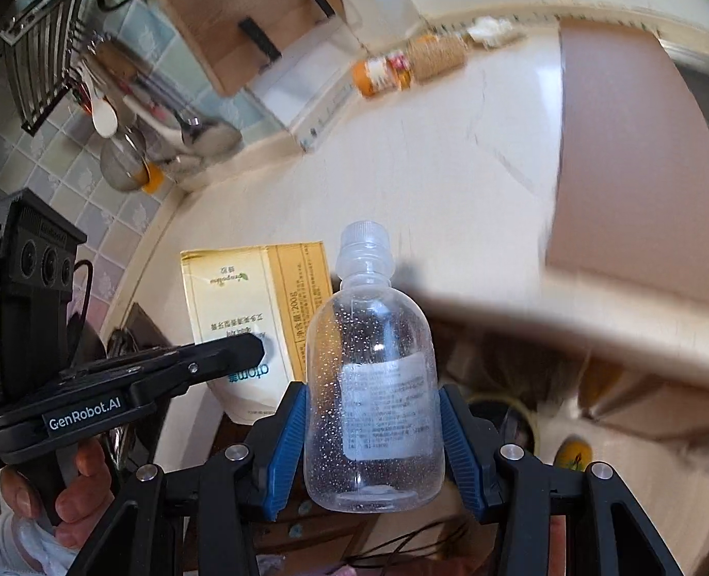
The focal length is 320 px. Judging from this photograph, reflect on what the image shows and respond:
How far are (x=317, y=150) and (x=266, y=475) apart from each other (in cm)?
46.8

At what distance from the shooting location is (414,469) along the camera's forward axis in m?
0.099

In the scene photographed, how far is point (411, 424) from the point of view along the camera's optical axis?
10.6cm

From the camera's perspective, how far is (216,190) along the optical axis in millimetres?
632

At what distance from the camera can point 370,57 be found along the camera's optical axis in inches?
20.75

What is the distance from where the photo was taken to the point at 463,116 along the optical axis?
334 mm

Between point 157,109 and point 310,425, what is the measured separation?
1.952ft

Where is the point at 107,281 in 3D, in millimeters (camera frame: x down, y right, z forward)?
(-40, -745, 764)

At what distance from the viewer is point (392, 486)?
0.096 metres

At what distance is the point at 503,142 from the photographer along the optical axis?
0.289 metres

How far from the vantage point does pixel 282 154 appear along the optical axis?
50.6 cm

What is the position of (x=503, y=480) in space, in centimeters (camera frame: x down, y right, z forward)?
(5.1, 4.0, 6.8)

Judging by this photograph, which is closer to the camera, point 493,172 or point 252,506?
point 252,506

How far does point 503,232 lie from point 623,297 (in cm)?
11.5

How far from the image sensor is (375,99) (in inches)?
17.66

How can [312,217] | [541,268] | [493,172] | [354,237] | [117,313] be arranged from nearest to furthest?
[354,237], [541,268], [493,172], [312,217], [117,313]

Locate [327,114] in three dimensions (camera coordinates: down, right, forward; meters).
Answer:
(-0.290, -0.046, 0.481)

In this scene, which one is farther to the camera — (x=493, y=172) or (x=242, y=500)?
(x=493, y=172)

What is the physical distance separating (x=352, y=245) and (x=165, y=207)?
35.72 inches

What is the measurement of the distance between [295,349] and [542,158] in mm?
280

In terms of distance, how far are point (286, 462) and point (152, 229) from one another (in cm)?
95.8

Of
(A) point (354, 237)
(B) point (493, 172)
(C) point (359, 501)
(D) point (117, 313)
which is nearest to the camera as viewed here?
(C) point (359, 501)
